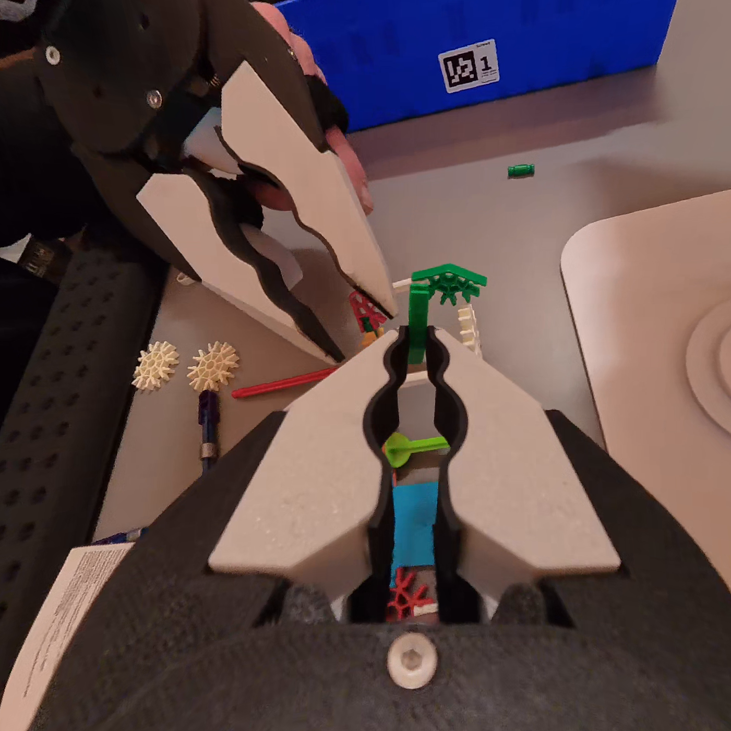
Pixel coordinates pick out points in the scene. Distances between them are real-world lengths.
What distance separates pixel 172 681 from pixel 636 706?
5.2cm

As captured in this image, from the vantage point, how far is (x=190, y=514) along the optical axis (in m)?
0.076

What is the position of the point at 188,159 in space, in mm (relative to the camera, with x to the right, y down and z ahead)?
(-72, -88, 192)

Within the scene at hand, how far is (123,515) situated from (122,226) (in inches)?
9.75

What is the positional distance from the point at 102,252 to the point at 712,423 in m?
0.451

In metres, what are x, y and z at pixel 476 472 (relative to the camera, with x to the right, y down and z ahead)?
(0.022, 0.020, 0.077)

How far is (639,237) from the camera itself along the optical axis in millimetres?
225

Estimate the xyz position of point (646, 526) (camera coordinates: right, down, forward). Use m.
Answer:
(0.047, 0.027, 0.064)

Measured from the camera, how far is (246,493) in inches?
3.06

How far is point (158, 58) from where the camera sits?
6.32 inches

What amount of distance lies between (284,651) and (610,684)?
0.038 m

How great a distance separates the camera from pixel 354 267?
0.163 metres

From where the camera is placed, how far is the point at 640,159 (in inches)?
9.82

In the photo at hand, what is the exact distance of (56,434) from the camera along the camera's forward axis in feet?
1.021

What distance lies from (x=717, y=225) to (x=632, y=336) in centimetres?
8.3

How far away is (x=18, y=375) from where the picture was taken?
371 mm

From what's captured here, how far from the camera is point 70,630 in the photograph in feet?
0.777
